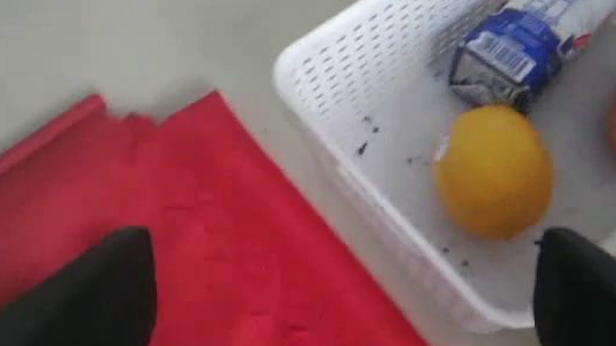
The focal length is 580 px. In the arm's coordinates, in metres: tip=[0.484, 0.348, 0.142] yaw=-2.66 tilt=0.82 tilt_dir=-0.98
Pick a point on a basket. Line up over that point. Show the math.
Basket: at (358, 59)
Going straight down, the gripper lands at: (373, 335)
Error right in the image ≈ -0.005 m
Error up in the image ≈ 0.123 m
Image right, in the arm's axes = (cos(yaw), sin(yaw)) = (cos(-2.66), sin(-2.66)) = (-0.886, -0.463)
Image up, in the arm's axes = (-sin(yaw), cos(yaw)) = (0.463, -0.886)
Move = error right · image right + error up · image up = -0.005 · (-0.886, -0.463) + 0.123 · (0.463, -0.886) = (0.061, -0.107) m
Target = tip + move = (0.484, 0.348) + (0.061, -0.107) = (0.545, 0.241) m
Distance to move = √(0.061² + (-0.107)²) = 0.123 m
Lined up before moving (within 0.02 m)? 0.123 ≥ 0.02, so no
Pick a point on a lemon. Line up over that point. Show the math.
Lemon: at (495, 173)
Going straight down, the gripper lands at: (373, 335)
Error right in the image ≈ 0.057 m
Error up in the image ≈ 0.065 m
Image right, in the arm's axes = (cos(yaw), sin(yaw)) = (cos(-2.66), sin(-2.66)) = (-0.886, -0.463)
Image up, in the arm's axes = (-sin(yaw), cos(yaw)) = (0.463, -0.886)
Move = error right · image right + error up · image up = 0.057 · (-0.886, -0.463) + 0.065 · (0.463, -0.886) = (-0.020, -0.084) m
Target = tip + move = (0.484, 0.348) + (-0.020, -0.084) = (0.464, 0.264) m
Distance to move = √((-0.020)² + (-0.084)²) = 0.086 m
Lined up before moving (within 0.02 m)? 0.086 ≥ 0.02, so no
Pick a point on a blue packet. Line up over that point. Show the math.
Blue packet: at (535, 26)
Going straight down, the gripper lands at: (373, 335)
Error right in the image ≈ 0.084 m
Error up in the image ≈ 0.142 m
Image right, in the arm's axes = (cos(yaw), sin(yaw)) = (cos(-2.66), sin(-2.66)) = (-0.886, -0.463)
Image up, in the arm's axes = (-sin(yaw), cos(yaw)) = (0.463, -0.886)
Move = error right · image right + error up · image up = 0.084 · (-0.886, -0.463) + 0.142 · (0.463, -0.886) = (-0.009, -0.165) m
Target = tip + move = (0.484, 0.348) + (-0.009, -0.165) = (0.475, 0.183) m
Distance to move = √((-0.009)² + (-0.165)²) = 0.165 m
Lined up before moving (within 0.02 m)? 0.165 ≥ 0.02, so no
